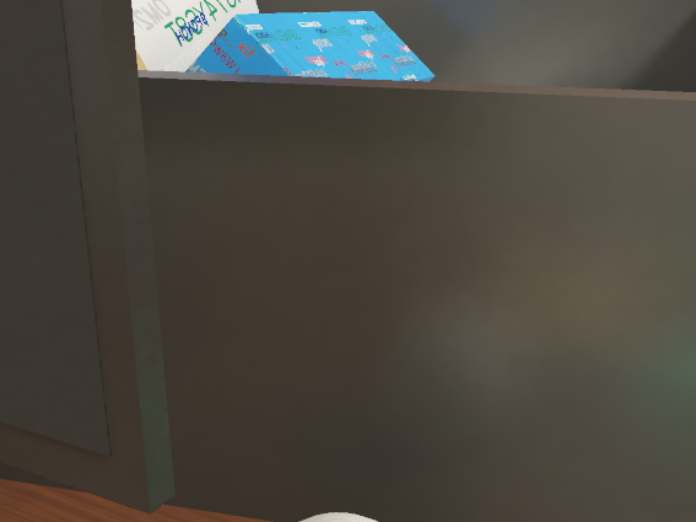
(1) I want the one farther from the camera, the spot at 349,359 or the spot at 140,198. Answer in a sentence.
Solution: Ranking the spot at 349,359 and the spot at 140,198 by depth, the farther comes out as the spot at 349,359.
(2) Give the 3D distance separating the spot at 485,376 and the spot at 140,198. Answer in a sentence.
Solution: As the crow flies, the spot at 485,376 to the spot at 140,198 is 0.208 m.
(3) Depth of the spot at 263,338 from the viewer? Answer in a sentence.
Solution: The picture puts the spot at 263,338 at a depth of 0.426 m.
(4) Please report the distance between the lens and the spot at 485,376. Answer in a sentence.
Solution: Relative to the camera, the spot at 485,376 sits at a depth of 0.404 m.
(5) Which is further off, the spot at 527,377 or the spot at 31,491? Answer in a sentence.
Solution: Comparing how far the spot at 527,377 and the spot at 31,491 are from the camera, the farther is the spot at 31,491.
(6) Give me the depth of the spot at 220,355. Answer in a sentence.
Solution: From the lens, the spot at 220,355 is about 0.434 m away.
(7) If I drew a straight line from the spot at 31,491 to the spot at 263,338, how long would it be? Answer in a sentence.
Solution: A string stretched from the spot at 31,491 to the spot at 263,338 would measure 0.128 m.
